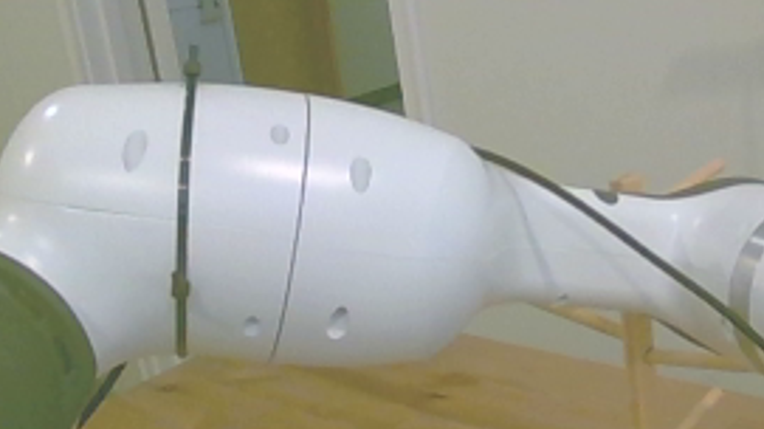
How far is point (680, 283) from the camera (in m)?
0.568
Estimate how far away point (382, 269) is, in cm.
40.3
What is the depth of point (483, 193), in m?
0.443
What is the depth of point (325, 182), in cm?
39.8
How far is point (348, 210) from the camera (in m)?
0.398
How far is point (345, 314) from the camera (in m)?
0.405
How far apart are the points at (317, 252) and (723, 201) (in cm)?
25.4
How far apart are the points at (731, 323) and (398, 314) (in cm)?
18.5
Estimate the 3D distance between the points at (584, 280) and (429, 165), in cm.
16.7
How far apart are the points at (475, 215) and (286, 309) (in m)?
0.080
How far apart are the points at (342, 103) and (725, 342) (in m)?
0.231
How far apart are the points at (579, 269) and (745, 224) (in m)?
0.085
